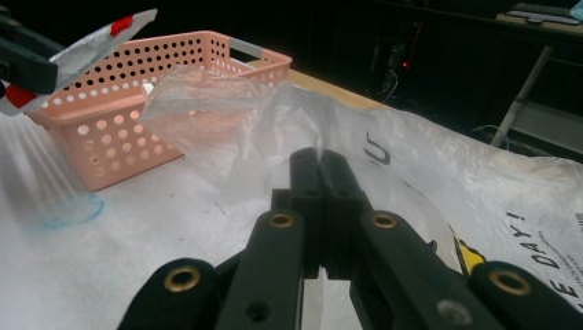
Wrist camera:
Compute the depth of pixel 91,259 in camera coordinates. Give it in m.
~0.230 m.

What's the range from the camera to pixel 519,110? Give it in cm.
~136.5 cm.

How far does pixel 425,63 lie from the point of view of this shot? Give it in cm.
~175.4 cm.

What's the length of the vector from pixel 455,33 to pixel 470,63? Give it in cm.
~18.7 cm.

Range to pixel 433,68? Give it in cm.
~171.3 cm.

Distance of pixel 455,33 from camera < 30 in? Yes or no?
No.

